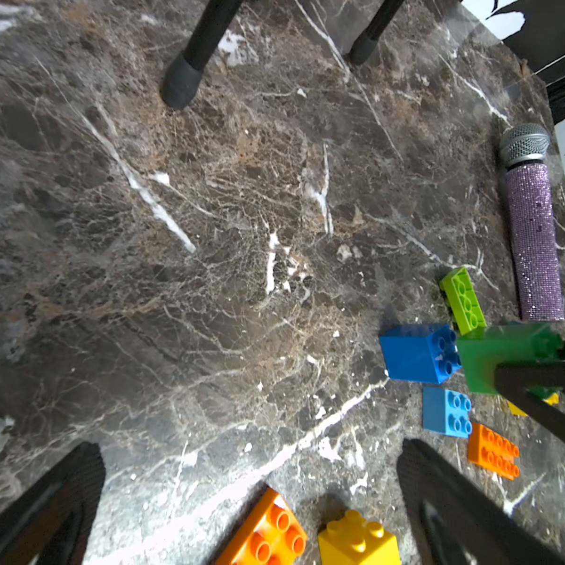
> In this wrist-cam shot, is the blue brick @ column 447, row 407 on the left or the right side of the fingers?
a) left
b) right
b) right
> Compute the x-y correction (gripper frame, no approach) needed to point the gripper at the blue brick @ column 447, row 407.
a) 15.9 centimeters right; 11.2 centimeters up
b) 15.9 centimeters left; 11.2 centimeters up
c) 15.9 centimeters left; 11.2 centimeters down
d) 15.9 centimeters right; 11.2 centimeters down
d) 15.9 centimeters right; 11.2 centimeters down
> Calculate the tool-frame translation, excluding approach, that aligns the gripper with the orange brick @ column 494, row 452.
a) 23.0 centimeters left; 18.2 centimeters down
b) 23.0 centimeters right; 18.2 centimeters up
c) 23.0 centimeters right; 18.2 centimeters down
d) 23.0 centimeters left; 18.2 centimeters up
c) 23.0 centimeters right; 18.2 centimeters down
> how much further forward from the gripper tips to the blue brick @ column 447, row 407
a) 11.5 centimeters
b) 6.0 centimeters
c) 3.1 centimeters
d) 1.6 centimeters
a) 11.5 centimeters
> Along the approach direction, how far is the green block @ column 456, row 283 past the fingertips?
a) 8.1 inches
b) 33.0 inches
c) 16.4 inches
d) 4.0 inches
a) 8.1 inches
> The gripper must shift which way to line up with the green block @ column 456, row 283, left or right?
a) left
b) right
b) right
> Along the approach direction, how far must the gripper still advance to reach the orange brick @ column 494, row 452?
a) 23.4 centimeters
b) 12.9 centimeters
b) 12.9 centimeters
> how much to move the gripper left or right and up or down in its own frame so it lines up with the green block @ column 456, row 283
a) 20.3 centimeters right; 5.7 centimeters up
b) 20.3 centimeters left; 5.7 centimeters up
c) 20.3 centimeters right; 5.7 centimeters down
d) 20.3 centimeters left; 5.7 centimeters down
c) 20.3 centimeters right; 5.7 centimeters down
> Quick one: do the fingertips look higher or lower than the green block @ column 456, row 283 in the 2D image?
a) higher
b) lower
b) lower
